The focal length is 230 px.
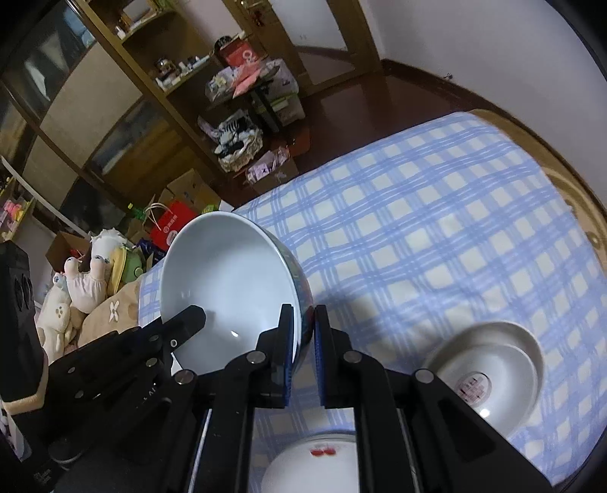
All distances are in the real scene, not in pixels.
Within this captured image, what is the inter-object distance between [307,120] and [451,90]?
3.337ft

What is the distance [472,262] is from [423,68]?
5.587ft

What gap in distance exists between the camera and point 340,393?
66 mm

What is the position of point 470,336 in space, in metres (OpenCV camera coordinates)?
(0.141, 0.072, 0.151)

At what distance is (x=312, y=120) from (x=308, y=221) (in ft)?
4.276

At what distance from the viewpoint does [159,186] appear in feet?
4.150

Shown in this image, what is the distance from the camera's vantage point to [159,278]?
0.476m

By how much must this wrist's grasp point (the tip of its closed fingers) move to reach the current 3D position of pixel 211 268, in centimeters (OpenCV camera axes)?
(-6.9, -2.4, 3.6)

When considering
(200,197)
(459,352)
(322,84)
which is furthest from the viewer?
(322,84)

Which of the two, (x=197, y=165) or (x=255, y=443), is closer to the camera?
(x=255, y=443)

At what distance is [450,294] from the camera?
22.3 centimetres

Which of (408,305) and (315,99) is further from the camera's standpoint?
(315,99)

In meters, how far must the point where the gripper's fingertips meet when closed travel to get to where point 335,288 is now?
0.167

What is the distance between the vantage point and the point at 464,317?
0.203 meters

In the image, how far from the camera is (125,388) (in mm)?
74

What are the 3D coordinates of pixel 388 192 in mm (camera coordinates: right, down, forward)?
(127, -89, 325)

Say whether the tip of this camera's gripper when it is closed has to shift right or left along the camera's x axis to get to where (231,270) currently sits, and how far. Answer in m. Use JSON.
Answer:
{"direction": "left", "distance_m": 0.054}

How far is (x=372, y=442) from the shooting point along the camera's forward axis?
0.042 m

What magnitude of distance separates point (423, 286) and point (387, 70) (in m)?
2.110

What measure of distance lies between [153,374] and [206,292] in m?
0.089

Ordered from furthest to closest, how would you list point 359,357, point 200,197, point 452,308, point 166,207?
point 200,197 → point 166,207 → point 452,308 → point 359,357

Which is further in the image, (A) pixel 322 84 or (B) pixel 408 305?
(A) pixel 322 84

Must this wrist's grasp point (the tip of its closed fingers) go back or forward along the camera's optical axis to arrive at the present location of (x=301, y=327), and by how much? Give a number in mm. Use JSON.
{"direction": "back", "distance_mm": 25}

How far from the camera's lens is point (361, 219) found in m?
0.326

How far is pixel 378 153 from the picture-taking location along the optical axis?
0.367m

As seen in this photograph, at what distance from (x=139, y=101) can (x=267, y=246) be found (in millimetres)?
1294

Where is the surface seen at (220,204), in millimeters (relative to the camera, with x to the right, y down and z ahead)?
(-471, -265, 1257)
